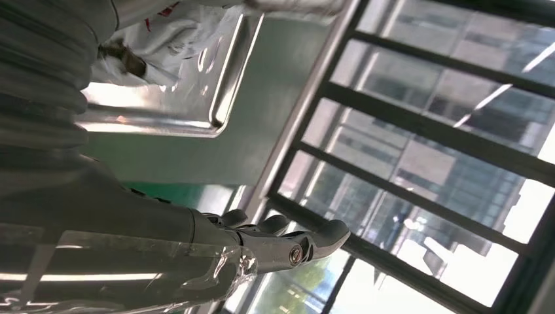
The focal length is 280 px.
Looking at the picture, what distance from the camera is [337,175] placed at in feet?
8.055

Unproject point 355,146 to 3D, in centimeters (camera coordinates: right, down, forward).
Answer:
(66.5, -11.5, 242.7)

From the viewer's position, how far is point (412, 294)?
6.960 feet

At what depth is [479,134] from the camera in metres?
2.070

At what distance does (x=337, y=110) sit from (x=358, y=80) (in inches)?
12.39

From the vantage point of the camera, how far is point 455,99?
7.049 feet

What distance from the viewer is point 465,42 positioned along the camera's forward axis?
2135mm

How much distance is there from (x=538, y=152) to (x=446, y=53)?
952 mm

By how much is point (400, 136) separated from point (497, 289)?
1.271m

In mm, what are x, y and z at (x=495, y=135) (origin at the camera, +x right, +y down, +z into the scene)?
(1583, -178, 2031)

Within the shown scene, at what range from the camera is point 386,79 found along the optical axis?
236.2 cm

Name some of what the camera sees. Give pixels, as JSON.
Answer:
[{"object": "tray", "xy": [163, 120]}]

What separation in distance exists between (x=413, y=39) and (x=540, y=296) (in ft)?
6.619

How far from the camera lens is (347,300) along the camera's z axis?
2.310 m

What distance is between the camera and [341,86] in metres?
2.506
